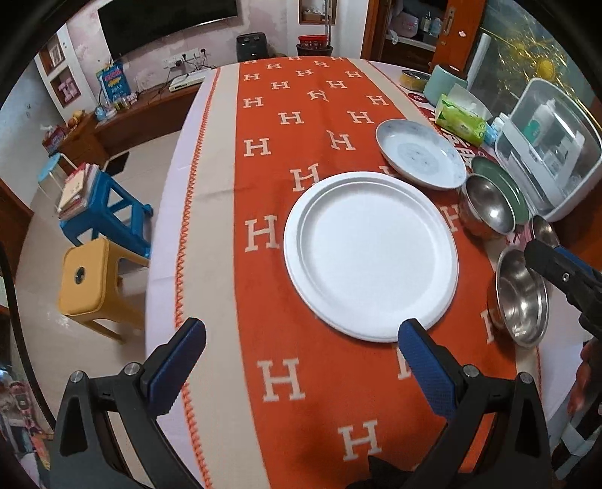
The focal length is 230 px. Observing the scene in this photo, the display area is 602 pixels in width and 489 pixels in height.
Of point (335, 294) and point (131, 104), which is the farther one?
point (131, 104)

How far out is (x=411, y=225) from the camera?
0.953ft

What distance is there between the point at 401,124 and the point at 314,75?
320 mm

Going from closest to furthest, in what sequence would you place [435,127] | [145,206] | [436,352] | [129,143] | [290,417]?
[436,352], [290,417], [435,127], [145,206], [129,143]

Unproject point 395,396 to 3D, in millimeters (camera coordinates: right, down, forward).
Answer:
(108, 160, 210)

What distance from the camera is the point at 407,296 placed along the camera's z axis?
25.2 centimetres

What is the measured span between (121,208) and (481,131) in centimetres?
164.9

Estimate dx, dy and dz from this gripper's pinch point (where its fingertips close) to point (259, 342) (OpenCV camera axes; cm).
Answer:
(-4.3, 6.0, 10.6)

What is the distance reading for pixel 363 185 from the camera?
30.8 cm

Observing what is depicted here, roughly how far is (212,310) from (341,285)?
0.151m

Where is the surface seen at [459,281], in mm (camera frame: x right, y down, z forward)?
(224, 37, 267)

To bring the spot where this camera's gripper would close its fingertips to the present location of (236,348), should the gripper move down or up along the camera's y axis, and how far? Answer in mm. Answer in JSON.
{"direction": "down", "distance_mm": 68}

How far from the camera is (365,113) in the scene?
0.419 metres

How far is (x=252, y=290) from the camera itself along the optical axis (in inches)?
10.26

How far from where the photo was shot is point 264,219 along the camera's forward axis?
0.982 ft

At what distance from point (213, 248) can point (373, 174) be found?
243 mm

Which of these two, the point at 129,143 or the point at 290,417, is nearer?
the point at 290,417

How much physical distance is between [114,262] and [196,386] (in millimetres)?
738

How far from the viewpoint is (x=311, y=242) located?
0.276m

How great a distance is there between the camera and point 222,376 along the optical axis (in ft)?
0.720

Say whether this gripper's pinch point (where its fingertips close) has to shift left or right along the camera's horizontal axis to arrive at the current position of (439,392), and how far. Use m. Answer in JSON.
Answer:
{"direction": "right", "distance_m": 0.054}

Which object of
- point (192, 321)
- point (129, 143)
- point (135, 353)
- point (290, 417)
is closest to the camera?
point (192, 321)

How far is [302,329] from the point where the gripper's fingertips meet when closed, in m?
0.122

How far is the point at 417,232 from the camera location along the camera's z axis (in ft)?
0.938

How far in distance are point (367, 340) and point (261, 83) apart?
24.21 inches

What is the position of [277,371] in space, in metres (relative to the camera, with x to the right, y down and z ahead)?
(-0.023, 0.124, 0.224)

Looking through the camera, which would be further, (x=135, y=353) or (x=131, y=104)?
(x=131, y=104)
